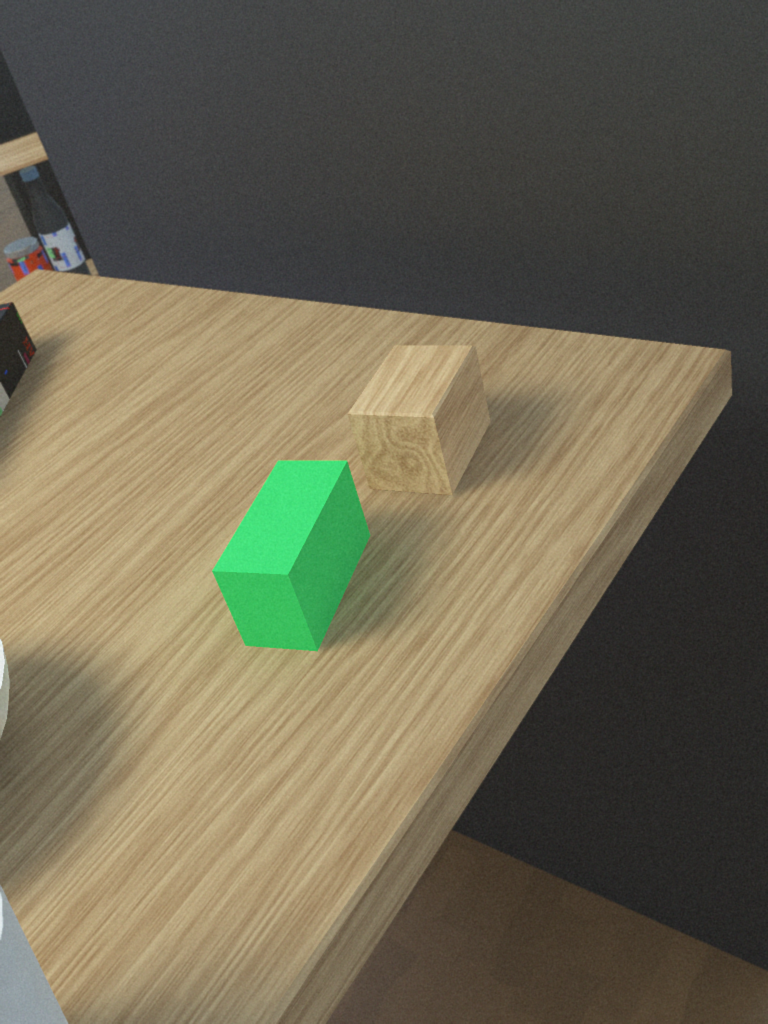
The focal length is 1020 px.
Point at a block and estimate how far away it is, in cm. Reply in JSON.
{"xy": [294, 555], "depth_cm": 39.0}
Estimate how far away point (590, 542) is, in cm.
42.1
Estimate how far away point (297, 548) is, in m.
0.393
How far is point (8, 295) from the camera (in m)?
0.784
